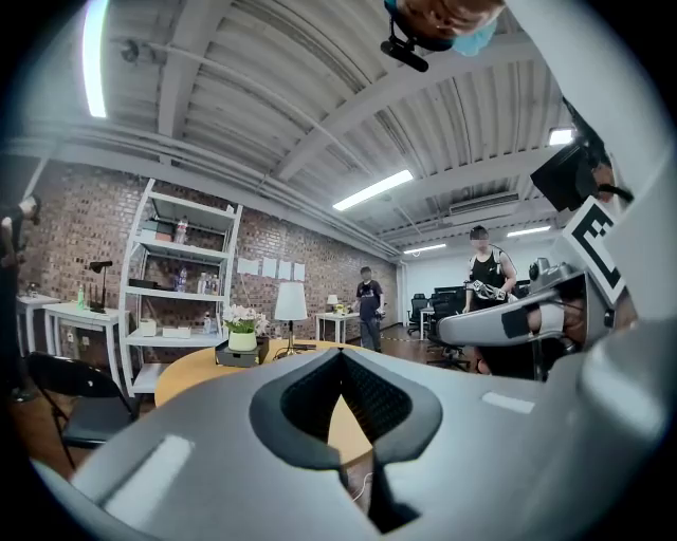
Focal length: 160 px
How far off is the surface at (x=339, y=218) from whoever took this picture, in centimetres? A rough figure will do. The depth is 291 centimetres.
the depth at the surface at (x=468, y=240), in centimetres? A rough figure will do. 393 centimetres, roughly.
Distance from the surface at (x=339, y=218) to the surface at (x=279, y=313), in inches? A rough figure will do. Straight line: 100 inches.
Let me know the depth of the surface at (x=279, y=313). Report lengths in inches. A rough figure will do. Its depth is about 27 inches.
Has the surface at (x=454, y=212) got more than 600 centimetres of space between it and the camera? no
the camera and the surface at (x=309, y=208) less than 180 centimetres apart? no
